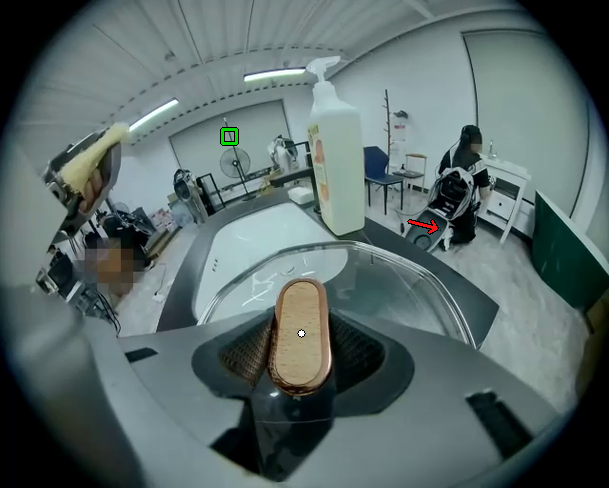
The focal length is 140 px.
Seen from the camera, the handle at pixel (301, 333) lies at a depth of 0.3 feet.
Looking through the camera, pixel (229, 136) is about 10.9 feet away.
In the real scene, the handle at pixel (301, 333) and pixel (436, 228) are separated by 4.9 feet, point to point.
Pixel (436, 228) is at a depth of 3.3 feet.
